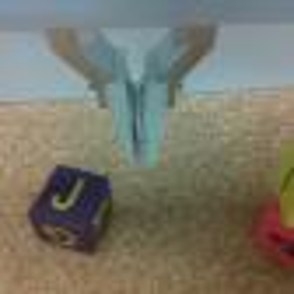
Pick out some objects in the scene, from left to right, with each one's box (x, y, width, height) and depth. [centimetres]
- purple letter cube: [28, 164, 84, 88], 19.7 cm
- red letter cube: [256, 200, 38, 66], 20.3 cm

